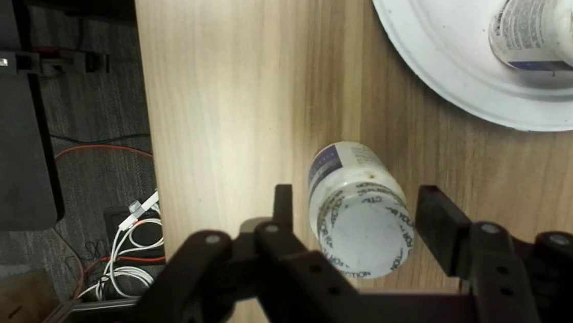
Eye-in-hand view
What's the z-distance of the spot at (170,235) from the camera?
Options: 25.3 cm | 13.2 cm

25.3 cm

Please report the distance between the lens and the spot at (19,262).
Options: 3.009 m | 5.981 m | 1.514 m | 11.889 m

1.514 m

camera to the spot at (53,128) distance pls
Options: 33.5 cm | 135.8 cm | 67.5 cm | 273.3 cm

135.8 cm

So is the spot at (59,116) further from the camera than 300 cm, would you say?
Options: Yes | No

No

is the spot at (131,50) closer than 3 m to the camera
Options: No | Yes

Yes

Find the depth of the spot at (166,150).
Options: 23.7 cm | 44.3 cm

23.7 cm

